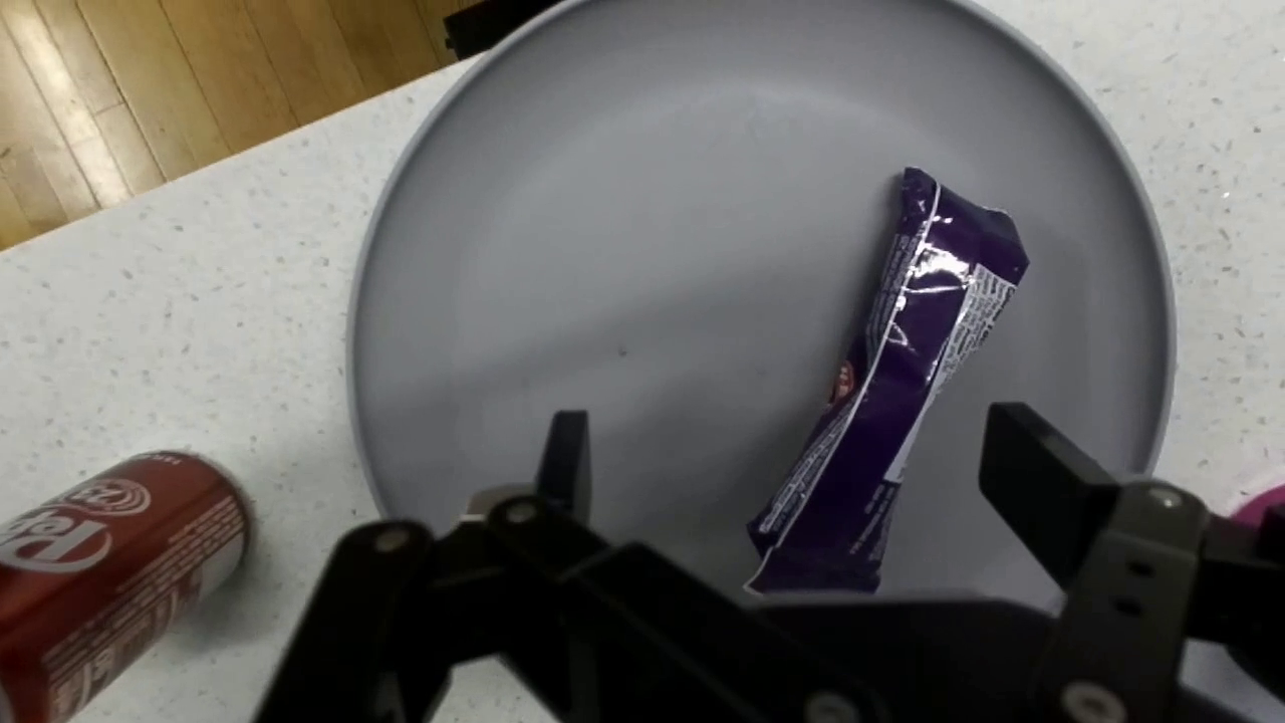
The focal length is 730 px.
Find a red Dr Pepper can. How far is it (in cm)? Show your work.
Pixel: (109, 571)
Edges: (34, 509), (153, 642)
Apparent size = √((153 − 34)² + (642 − 509)²) = 178 px
Physical size ≈ 5.3 cm
Distance = focal length × physical size ÷ apparent size = 730 × 5.3 ÷ 178 = 21.7 cm
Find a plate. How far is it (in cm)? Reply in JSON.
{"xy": [621, 201], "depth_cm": 24.0}
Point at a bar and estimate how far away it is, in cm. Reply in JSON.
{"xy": [887, 392], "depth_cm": 21.7}
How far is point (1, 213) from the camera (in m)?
1.15
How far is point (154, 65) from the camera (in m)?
1.08
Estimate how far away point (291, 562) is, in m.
0.28
